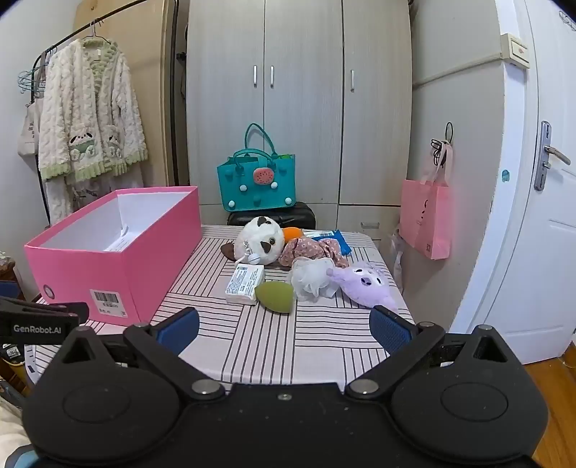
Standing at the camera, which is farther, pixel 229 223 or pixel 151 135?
pixel 151 135

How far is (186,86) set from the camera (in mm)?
1006

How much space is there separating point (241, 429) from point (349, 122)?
4.152 ft

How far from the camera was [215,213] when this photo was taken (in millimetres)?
1273

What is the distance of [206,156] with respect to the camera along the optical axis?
1.151 metres

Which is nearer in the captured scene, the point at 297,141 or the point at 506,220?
the point at 506,220

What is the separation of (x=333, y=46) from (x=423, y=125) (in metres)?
0.550

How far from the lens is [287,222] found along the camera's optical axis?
106.8 centimetres

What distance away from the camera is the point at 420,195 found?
0.961 metres

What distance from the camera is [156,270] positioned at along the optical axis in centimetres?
33.5

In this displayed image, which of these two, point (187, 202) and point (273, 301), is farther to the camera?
point (187, 202)

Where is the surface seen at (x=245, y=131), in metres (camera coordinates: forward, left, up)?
(1.112, 0.171, 0.527)

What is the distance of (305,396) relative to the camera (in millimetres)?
55

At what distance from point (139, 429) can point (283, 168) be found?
1.049 m

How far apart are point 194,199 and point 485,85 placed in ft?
2.934

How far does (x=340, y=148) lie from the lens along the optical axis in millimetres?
1161

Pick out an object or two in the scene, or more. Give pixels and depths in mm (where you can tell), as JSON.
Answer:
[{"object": "fluffy robe", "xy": [90, 119], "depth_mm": 799}, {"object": "green egg-shaped sponge", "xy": [275, 295], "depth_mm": 338}, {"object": "pink paper bag", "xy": [427, 216], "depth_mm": 903}, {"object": "white wrapped packet", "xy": [245, 283], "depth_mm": 370}, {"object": "purple plush", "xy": [364, 284], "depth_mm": 347}, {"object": "white mesh puff", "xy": [313, 277]}]

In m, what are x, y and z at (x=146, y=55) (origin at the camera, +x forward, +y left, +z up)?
(0.980, 0.712, 1.004)
